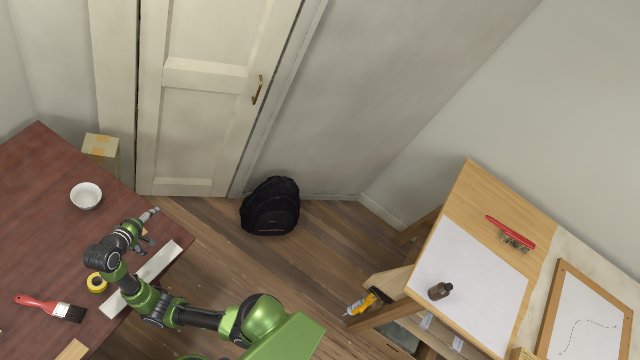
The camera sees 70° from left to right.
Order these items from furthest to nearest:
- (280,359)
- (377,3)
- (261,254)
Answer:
(261,254) → (377,3) → (280,359)

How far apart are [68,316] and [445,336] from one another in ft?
5.603

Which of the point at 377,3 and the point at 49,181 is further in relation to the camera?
the point at 49,181

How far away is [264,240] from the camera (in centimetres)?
271.9

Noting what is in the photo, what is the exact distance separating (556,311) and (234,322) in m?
1.467

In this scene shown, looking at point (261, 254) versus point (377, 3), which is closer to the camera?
point (377, 3)

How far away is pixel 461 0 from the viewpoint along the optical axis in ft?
5.438

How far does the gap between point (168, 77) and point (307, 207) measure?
138.0 cm

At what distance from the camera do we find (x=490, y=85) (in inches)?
80.78

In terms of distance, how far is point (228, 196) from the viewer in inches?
108.12

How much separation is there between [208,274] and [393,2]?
66.35 inches

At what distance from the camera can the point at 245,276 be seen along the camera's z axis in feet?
8.454

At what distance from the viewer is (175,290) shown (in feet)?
7.916

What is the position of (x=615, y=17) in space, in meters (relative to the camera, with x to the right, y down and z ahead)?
(1.047, -0.576, 1.634)

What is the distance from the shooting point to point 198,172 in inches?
97.79

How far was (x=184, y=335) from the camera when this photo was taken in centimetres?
232.4

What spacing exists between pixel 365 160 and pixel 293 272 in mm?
773

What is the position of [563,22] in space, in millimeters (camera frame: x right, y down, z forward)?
(914, -591, 1730)

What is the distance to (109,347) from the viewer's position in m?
2.187

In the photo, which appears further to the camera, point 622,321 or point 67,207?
point 622,321

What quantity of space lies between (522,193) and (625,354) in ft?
2.746

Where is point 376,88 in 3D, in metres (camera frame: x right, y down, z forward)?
(0.251, -0.406, 2.045)

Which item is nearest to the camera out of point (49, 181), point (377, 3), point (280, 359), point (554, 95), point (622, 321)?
point (280, 359)
